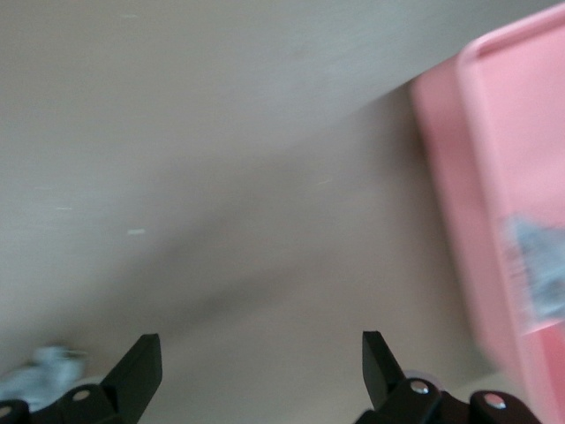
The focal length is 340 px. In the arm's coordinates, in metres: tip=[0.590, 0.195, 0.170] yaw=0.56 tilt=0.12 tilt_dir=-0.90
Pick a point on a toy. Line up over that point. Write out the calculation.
Toy: pixel (40, 375)
Spot straight below the gripper: (269, 233)
Gap right in the picture ~ -0.237 m
Gap up in the picture ~ -0.145 m
Picture right, in the arm's axes = (cos(yaw), sin(yaw)) = (cos(0.56), sin(0.56)) = (0.847, 0.531)
Picture up, in the arm's axes = (-sin(yaw), cos(yaw)) = (-0.531, 0.847)
Move = gap right * picture right + gap up * picture up = -0.237 * (0.847, 0.531) + (-0.145) * (-0.531, 0.847) = (-0.124, -0.249) m
Goal = tip + move = (0.590, 0.195) + (-0.124, -0.249) = (0.466, -0.054) m
Length of the move = sqrt((-0.124)**2 + (-0.249)**2) = 0.278 m
Lined up to begin with (within 0.02 m)? 0.278 >= 0.02, so no
